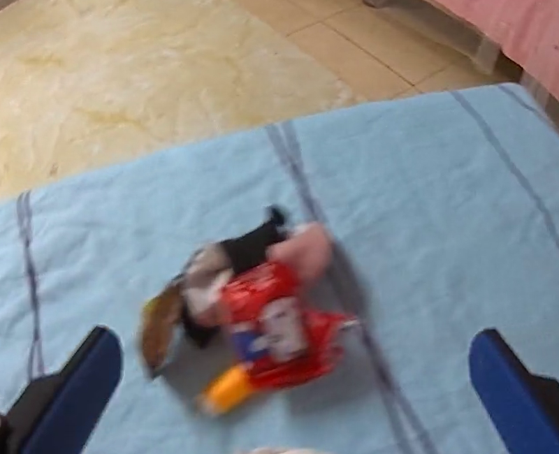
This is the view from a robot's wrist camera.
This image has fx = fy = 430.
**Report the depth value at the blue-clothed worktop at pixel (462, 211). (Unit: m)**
0.284 meters

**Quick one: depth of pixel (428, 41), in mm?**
1547 millimeters

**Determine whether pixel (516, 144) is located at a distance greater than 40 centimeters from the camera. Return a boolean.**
False

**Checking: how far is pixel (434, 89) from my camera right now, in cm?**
140.7 centimeters

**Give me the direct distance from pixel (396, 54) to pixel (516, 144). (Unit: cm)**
134.7 centimeters

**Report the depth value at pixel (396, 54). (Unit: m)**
1.502 meters

